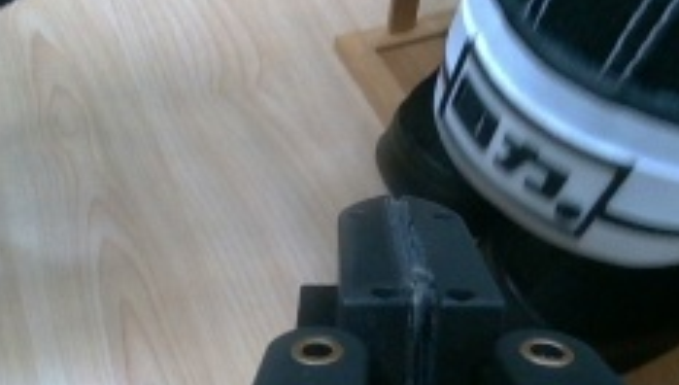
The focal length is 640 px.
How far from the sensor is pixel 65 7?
1.480 feet

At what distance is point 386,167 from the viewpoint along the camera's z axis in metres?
0.34

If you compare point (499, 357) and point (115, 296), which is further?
point (115, 296)

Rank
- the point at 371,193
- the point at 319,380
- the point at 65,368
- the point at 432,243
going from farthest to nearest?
the point at 371,193 → the point at 65,368 → the point at 432,243 → the point at 319,380

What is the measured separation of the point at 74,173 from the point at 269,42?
160mm

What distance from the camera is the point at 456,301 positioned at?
7.9 cm

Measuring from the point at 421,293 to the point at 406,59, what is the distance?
0.36 meters

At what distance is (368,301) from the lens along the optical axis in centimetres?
8.0

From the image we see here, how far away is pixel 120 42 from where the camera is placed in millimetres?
432

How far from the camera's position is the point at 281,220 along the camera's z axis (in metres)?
0.35

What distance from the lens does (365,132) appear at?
39.4 cm

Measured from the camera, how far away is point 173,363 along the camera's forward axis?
29.7cm

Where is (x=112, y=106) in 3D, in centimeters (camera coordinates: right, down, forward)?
(-14.1, -5.3, 39.5)

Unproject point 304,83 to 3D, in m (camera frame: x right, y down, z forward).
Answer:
(-0.023, -0.071, 0.419)

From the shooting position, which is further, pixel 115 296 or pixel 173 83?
pixel 173 83

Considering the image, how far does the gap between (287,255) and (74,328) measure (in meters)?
0.11

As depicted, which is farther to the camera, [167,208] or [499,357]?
[167,208]

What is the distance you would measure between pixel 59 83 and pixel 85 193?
9.4 centimetres

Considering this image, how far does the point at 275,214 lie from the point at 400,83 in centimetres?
12.7

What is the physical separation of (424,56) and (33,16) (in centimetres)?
27.2

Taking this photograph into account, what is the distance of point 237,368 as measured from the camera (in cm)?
29.7

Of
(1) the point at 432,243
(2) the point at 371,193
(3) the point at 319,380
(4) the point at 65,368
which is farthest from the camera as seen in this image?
(2) the point at 371,193

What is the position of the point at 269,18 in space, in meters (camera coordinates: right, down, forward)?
(-0.050, -0.123, 0.456)
